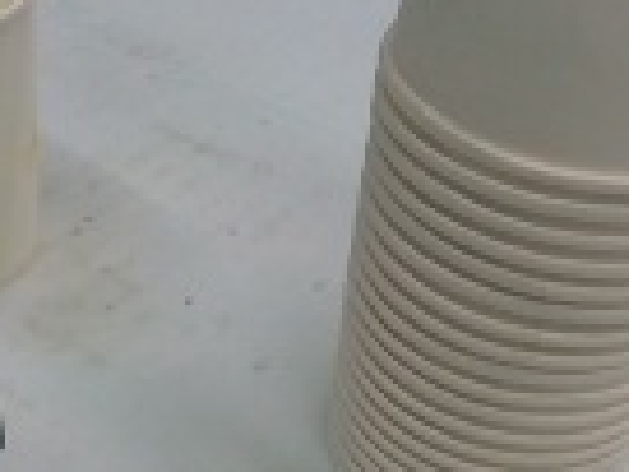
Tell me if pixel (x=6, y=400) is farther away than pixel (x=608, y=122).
Yes.
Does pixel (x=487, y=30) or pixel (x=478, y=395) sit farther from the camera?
It's pixel (x=478, y=395).
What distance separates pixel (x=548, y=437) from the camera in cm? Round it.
19 cm.
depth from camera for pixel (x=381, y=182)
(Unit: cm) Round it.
It's roughly 19 cm from the lens.
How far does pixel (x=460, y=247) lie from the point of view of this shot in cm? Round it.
Approximately 18 cm.
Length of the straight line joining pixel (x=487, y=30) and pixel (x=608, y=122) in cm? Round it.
I'd say 2 cm.
